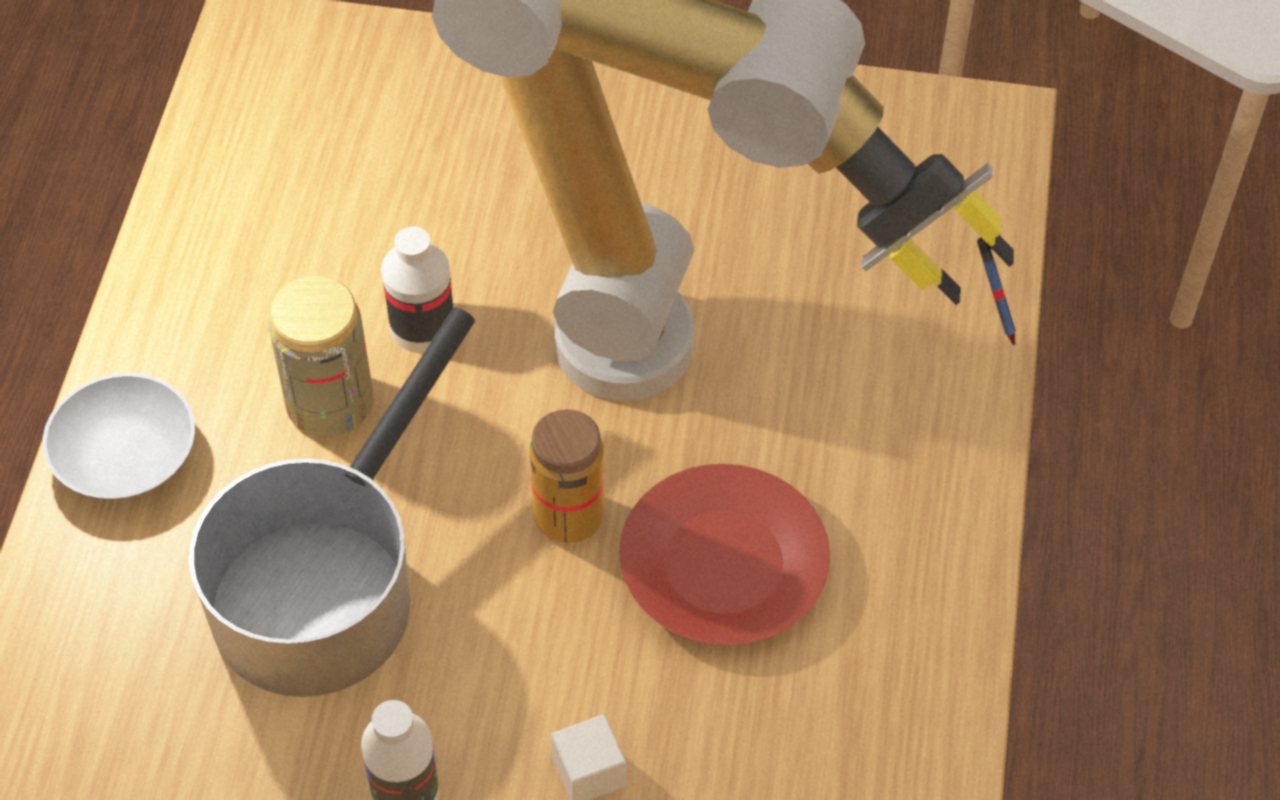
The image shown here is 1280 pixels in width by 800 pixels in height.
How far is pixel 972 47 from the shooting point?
3.160m

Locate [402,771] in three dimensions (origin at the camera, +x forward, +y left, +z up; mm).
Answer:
(1718, 177, -278)

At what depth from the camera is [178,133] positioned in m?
2.197

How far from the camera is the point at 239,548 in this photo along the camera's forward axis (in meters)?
1.920

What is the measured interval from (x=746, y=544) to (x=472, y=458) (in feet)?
0.822

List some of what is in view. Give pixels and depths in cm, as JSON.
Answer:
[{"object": "bowl", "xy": [118, 436], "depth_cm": 199.3}, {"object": "pen", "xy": [997, 290], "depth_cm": 181.8}]

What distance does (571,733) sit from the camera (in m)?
1.788

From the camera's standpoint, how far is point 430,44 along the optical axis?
226.5 centimetres

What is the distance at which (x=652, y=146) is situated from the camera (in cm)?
219.1

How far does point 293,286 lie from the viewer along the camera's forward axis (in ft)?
6.292

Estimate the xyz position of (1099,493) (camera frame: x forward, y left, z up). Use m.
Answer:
(2.747, -0.549, -0.112)

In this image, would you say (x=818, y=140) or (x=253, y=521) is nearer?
(x=818, y=140)

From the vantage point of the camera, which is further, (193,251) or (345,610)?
(193,251)

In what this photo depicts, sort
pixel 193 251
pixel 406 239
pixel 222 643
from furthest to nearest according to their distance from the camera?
1. pixel 193 251
2. pixel 406 239
3. pixel 222 643

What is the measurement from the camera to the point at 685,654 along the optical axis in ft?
6.166

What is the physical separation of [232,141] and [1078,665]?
112.6cm

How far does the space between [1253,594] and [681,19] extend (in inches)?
50.72

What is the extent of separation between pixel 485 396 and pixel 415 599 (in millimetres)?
211
